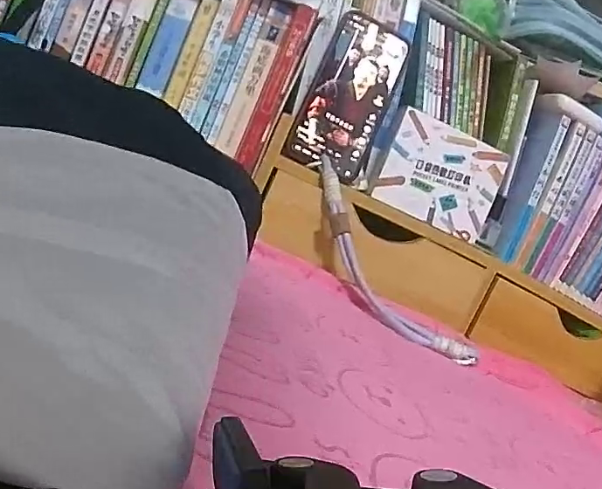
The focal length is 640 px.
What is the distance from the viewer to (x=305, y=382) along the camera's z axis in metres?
0.348

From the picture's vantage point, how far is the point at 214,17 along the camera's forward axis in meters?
0.612

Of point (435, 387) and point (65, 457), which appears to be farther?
point (435, 387)

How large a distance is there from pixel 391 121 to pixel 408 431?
36.3 centimetres

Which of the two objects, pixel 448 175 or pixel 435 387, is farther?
pixel 448 175

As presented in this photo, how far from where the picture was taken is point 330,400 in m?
0.340

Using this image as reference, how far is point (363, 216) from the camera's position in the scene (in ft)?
2.043

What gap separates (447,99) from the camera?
0.680m

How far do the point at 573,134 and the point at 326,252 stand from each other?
297 mm

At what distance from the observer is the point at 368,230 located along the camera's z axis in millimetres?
622

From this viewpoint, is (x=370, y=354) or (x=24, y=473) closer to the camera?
(x=24, y=473)

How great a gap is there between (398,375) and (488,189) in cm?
26.4

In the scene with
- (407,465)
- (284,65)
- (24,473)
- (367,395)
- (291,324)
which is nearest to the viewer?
(24,473)

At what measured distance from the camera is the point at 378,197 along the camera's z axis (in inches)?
24.66

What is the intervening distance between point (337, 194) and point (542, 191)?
0.231 m

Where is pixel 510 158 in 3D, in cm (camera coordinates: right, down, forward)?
(22.7, -9.2, 67.7)

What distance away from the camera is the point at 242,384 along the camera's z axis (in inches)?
12.13

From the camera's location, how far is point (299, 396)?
32.6 centimetres

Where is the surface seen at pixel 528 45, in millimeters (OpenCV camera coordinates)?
(269, -226, 705)

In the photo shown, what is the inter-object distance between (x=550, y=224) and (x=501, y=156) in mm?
100

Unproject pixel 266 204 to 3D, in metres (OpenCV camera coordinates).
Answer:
(-0.032, -0.036, 0.604)

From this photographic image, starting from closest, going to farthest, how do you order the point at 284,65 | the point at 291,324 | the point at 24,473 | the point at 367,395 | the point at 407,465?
the point at 24,473, the point at 407,465, the point at 367,395, the point at 291,324, the point at 284,65

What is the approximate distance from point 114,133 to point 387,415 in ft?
0.692
